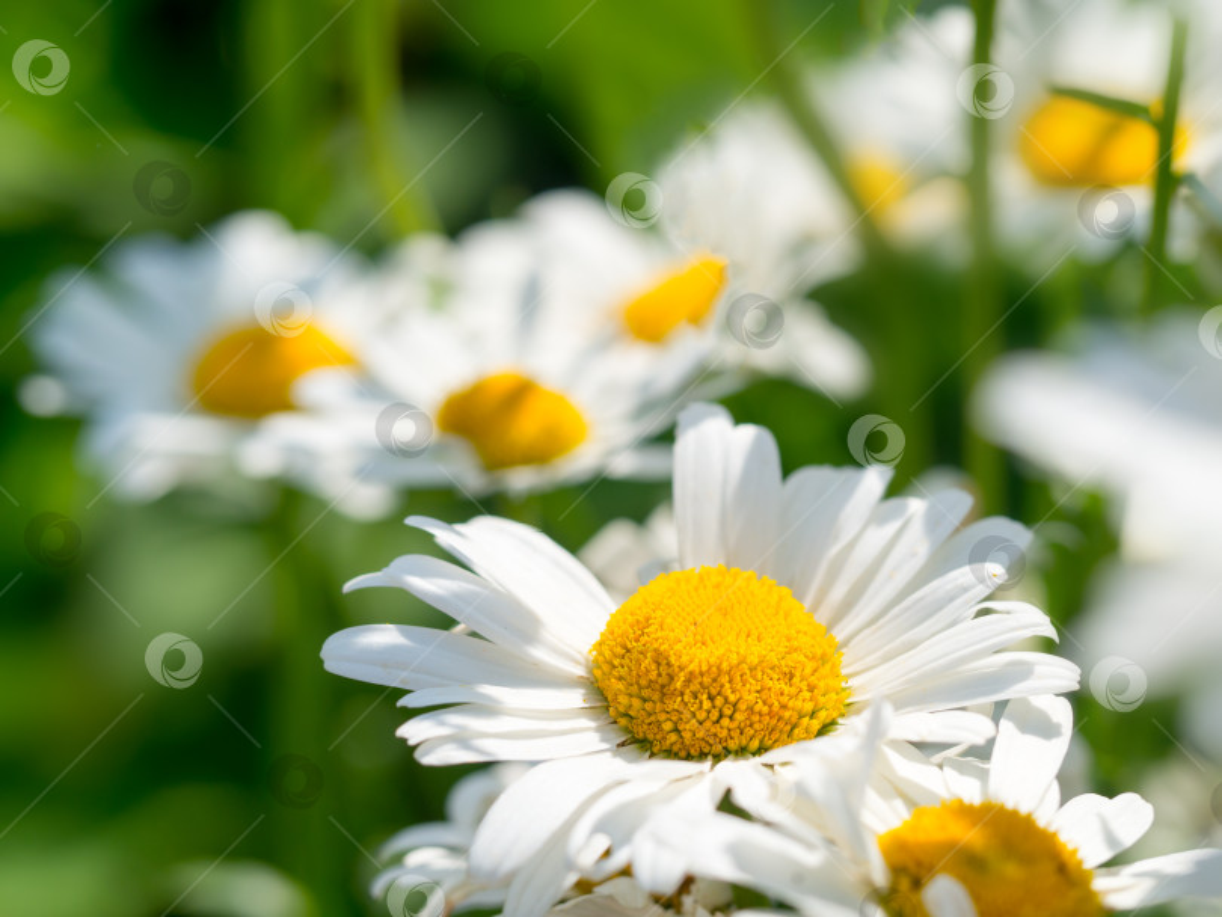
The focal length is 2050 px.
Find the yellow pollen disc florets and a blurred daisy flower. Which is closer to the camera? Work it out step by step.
Yellow pollen disc florets: pixel (718, 664), depth ≈ 16.2 cm
Blurred daisy flower: pixel (489, 382), depth ≈ 24.0 cm
Compare the depths: 16.2 < 24.0
Closer to the camera: yellow pollen disc florets
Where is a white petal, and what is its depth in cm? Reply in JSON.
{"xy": [426, 658], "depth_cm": 16.1}
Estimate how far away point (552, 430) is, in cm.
23.3
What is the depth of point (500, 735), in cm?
16.1
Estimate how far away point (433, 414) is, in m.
0.242
